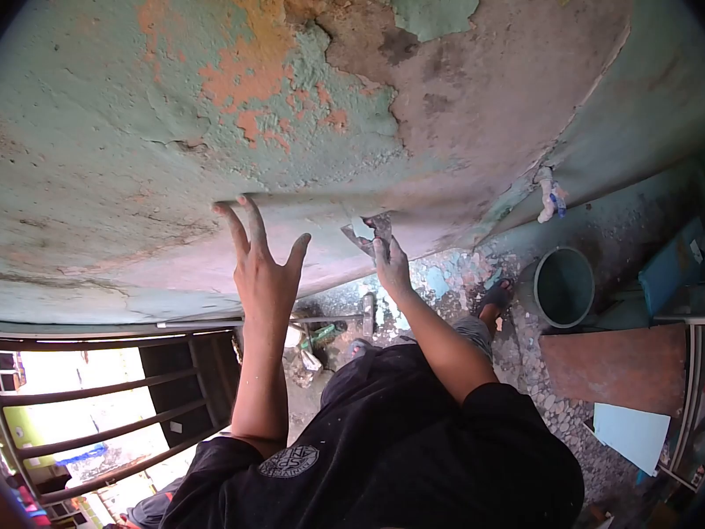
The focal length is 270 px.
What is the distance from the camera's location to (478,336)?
0.665 m

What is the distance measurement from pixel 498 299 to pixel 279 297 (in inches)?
49.75

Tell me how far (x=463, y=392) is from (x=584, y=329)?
1188 mm

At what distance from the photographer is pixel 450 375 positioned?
16.00 inches

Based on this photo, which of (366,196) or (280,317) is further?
(366,196)

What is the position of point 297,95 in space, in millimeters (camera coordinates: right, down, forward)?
(-41, -122, 166)

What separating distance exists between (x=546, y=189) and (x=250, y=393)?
614 mm

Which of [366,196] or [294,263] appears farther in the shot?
[366,196]

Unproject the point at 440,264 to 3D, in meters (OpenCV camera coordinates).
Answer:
(0.453, 0.000, 1.342)

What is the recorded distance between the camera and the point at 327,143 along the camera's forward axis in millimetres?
237

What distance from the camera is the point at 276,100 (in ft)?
0.540

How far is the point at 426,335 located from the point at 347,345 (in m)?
1.113

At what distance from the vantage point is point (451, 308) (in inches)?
52.12

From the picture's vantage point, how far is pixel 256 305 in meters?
0.290

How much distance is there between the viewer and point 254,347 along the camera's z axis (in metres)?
0.297

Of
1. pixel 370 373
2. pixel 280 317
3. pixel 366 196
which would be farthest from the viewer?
pixel 370 373

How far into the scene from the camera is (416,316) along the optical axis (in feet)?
1.607

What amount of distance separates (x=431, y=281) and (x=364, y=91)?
49.77 inches

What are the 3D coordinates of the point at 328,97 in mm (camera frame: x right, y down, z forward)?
(-19, -126, 176)

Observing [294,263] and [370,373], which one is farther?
[370,373]

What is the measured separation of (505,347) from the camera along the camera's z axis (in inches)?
49.28

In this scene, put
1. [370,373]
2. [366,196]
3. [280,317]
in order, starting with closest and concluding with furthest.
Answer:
[280,317]
[366,196]
[370,373]

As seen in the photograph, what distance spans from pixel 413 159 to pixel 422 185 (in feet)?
0.323
